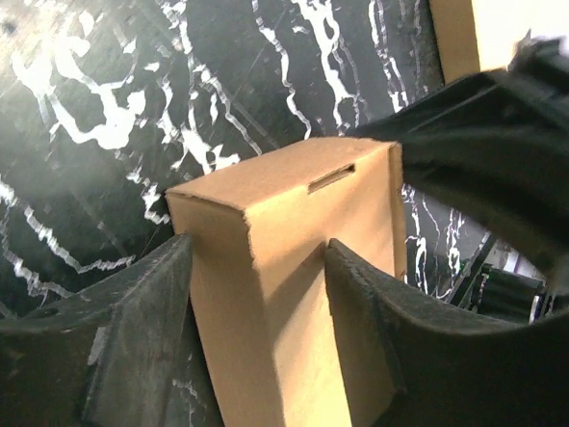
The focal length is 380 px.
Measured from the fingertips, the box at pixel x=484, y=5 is 27.1 cm away.
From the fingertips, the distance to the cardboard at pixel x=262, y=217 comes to 3.0 cm.
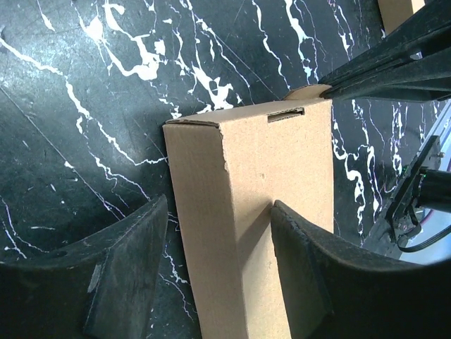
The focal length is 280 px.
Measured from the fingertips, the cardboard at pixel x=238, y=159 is 3.4 cm away.
